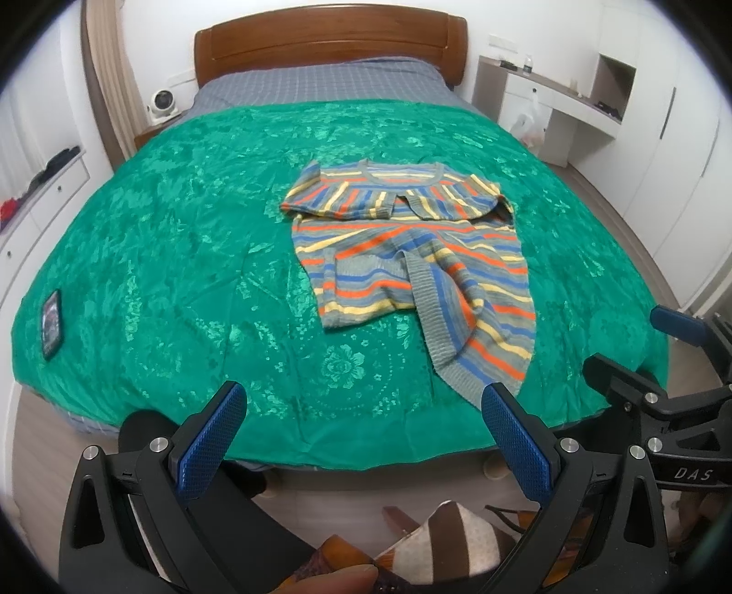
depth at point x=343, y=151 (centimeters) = 61.2
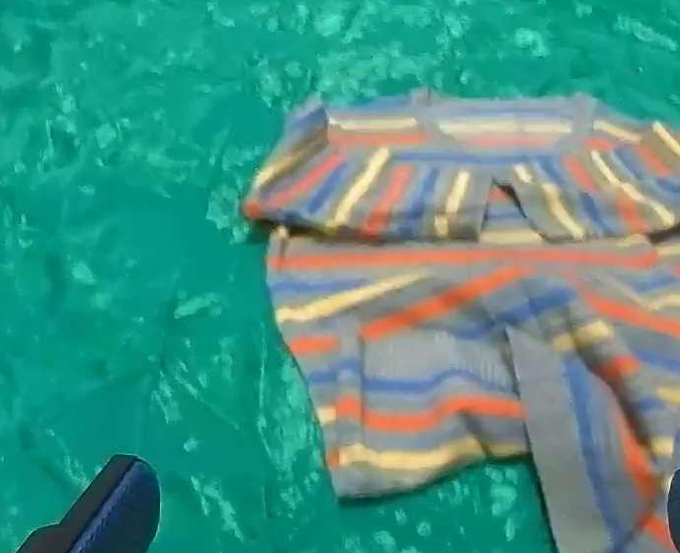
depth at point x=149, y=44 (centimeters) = 78.8
